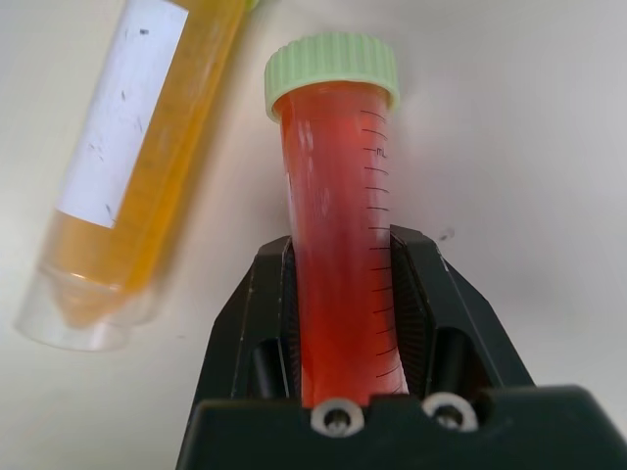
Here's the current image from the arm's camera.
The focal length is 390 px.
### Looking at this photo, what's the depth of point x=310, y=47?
roughly 0.09 m

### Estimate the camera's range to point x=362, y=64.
roughly 0.09 m

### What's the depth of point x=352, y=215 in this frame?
roughly 0.08 m

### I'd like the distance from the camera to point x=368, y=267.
roughly 0.09 m

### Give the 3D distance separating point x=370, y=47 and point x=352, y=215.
roughly 0.04 m

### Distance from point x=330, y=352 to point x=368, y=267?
roughly 0.02 m

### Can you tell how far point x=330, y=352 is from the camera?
roughly 0.09 m

